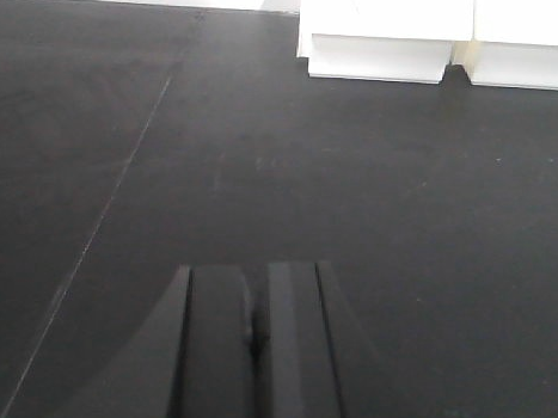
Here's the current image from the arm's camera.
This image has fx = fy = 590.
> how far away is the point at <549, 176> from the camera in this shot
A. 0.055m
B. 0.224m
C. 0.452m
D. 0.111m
C.
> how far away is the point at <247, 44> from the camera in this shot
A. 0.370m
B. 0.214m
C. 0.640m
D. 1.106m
C.
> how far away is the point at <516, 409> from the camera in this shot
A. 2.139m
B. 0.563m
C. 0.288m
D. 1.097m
C.
